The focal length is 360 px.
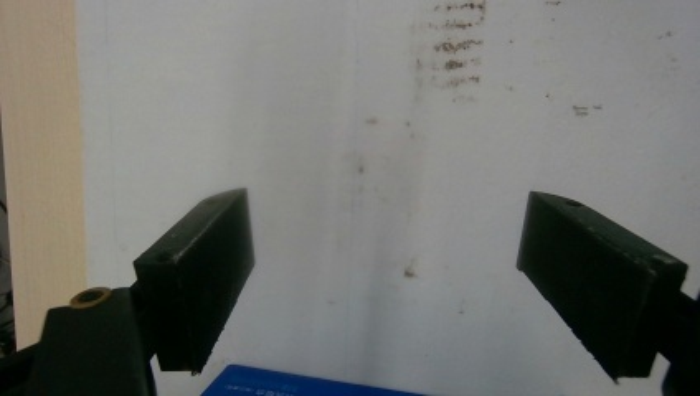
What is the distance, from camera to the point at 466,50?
214 millimetres

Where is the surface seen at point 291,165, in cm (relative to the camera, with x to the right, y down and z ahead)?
(-3.8, -2.1, 23.7)

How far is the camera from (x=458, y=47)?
0.705ft

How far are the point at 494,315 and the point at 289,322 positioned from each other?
137 mm

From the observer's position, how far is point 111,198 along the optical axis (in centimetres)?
26.2

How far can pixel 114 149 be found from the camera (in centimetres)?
25.6

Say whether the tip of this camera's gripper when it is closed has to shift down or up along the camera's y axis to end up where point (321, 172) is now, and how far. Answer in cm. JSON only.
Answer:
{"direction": "up", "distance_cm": 2.3}

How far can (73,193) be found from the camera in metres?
0.267

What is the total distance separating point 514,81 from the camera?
0.697 ft

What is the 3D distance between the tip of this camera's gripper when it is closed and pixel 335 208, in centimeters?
12.5

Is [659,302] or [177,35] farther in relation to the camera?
[177,35]

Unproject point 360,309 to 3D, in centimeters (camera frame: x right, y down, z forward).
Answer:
(0.8, 7.6, 24.1)

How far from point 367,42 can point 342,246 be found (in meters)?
0.131

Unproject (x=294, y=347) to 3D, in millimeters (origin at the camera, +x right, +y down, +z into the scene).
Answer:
(-38, 106, 251)

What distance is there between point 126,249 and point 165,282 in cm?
23.7

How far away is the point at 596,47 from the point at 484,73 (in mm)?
63

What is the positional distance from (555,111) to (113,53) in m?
0.295

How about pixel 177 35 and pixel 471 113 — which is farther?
pixel 177 35

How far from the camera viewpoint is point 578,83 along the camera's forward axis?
0.681 feet

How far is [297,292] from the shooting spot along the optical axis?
24.6cm

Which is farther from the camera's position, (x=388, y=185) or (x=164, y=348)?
(x=388, y=185)

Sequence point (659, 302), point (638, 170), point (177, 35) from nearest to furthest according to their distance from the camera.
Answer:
point (659, 302)
point (638, 170)
point (177, 35)

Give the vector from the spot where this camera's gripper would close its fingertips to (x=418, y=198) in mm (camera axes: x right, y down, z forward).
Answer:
(34, -6, 115)

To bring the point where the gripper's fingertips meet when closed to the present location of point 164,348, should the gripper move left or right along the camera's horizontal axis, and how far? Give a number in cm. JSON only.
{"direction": "left", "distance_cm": 4.8}

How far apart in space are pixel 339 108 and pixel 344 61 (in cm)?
2.9

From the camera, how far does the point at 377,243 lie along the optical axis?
23.4 centimetres

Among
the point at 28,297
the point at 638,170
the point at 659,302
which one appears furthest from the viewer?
the point at 28,297
